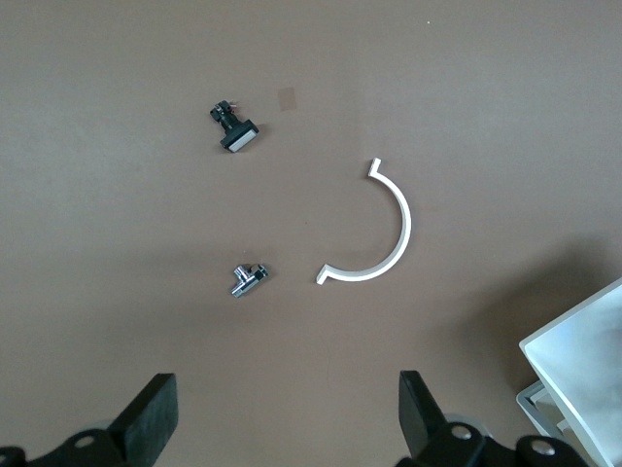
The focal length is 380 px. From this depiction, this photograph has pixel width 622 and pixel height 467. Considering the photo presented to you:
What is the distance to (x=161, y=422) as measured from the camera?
13.5 cm

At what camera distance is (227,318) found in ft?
1.873

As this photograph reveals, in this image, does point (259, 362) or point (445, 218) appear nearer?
point (445, 218)

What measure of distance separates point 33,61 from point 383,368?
667mm

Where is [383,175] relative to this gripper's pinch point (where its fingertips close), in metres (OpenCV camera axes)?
(0.106, -0.148, 0.356)

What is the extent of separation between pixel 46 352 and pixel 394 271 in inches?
21.71

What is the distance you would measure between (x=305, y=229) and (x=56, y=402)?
0.485 metres

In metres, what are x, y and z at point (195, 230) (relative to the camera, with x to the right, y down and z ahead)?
(-0.173, -0.011, 0.550)

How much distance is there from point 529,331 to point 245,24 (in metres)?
0.607

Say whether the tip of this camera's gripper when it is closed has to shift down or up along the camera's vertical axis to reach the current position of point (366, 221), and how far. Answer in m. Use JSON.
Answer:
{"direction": "up", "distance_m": 0.086}

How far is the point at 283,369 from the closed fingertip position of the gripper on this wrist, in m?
0.444

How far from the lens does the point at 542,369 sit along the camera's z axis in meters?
0.422

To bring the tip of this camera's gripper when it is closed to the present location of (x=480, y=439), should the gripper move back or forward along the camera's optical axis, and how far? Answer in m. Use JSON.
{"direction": "back", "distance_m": 0.062}

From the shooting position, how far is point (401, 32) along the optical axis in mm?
506

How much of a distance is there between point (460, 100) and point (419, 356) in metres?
0.380

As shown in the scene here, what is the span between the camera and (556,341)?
1.373ft

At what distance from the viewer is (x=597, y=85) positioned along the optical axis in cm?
51.4

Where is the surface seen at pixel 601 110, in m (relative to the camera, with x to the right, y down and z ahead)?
(0.399, -0.177, 0.519)

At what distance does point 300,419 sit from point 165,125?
489mm

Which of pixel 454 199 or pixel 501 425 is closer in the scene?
pixel 454 199

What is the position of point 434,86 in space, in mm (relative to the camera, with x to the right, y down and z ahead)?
(167, -209, 516)

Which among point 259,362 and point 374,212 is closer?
point 374,212

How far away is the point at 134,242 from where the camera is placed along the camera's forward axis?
1.816 feet

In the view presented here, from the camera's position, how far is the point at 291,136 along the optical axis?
1.731 ft

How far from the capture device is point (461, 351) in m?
0.577
